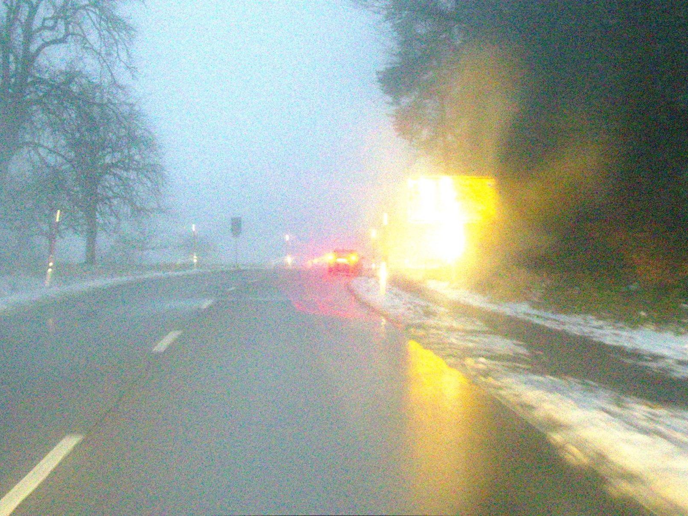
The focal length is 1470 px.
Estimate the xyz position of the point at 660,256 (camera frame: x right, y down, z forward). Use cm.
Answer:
(596, -3, 2779)

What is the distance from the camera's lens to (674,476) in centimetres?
908

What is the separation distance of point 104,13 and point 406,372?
18061mm

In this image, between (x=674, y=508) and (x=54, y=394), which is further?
(x=54, y=394)

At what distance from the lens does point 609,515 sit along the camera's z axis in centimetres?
810

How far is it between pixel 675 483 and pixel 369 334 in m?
46.5

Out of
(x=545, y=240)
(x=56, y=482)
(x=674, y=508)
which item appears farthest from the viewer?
(x=545, y=240)

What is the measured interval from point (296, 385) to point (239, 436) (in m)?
4.04

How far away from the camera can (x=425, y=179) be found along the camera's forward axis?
180 feet

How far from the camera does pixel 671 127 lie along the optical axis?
28.4 metres

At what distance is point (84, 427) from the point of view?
37.4 feet

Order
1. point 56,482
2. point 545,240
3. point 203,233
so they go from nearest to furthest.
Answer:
point 56,482 → point 545,240 → point 203,233

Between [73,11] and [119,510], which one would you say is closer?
[119,510]

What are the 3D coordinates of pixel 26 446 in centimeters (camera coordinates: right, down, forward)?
(-227, 134, 1052)

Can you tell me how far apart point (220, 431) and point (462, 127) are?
44.1m

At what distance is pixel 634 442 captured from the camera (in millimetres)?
10221

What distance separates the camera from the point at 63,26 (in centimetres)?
5638

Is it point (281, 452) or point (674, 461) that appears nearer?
point (674, 461)

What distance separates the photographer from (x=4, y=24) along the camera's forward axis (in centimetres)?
5418

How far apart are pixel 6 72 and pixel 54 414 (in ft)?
140

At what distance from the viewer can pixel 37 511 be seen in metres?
8.15

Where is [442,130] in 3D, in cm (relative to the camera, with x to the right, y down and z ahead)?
(366, -467, 5468)

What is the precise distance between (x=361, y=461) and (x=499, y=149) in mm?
45260
